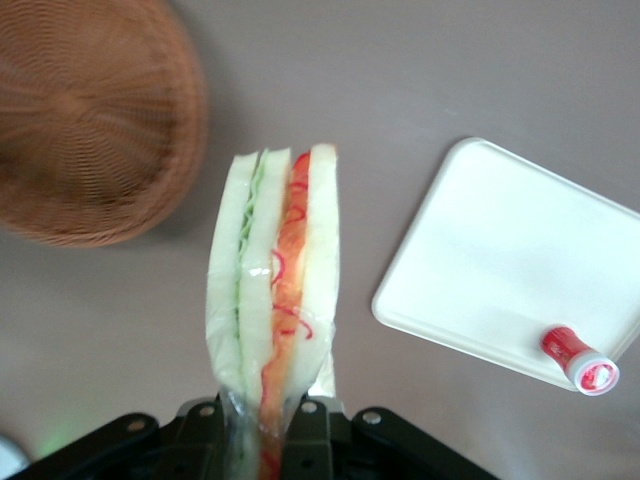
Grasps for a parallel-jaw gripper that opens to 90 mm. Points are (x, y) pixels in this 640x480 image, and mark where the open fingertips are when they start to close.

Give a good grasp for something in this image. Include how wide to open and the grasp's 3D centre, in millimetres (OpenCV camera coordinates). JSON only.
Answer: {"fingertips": [[557, 379], [603, 344]], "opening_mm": 74, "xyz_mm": [344, 156, 515]}

